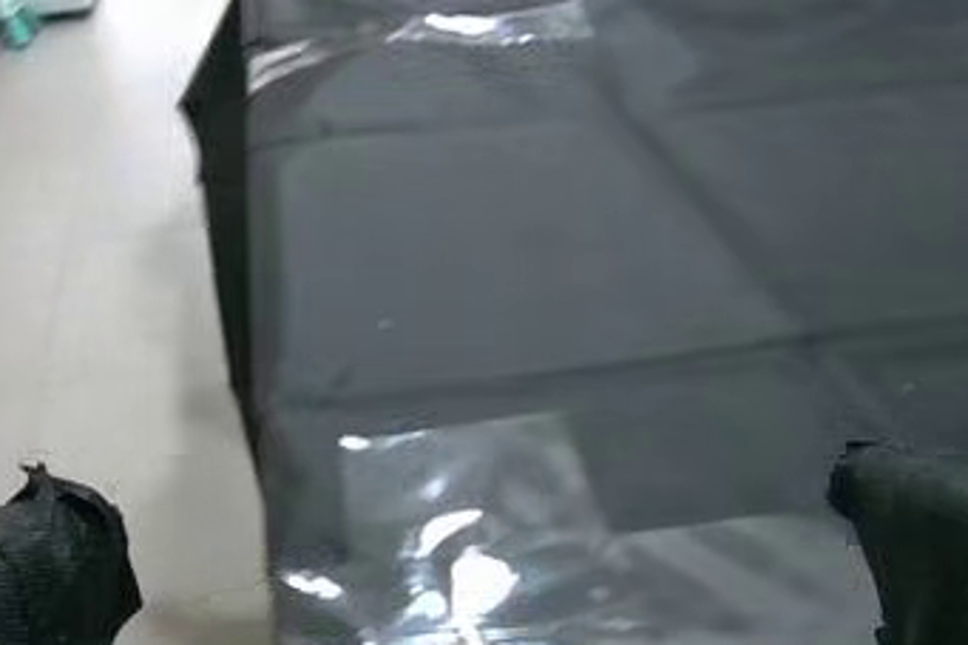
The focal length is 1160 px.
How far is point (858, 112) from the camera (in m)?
0.46
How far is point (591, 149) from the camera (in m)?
0.45
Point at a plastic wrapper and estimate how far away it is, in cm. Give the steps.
Pixel: (557, 24)
Edges: (247, 67), (587, 14)
Size in the image = √((587 - 247)² + (67 - 14)²) = 344 px
Physical size ≈ 17.7 cm
Depth = focal length · physical size / size in the image = 1160 · 17.7 / 344 = 59.7 cm
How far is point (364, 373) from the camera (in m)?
0.32
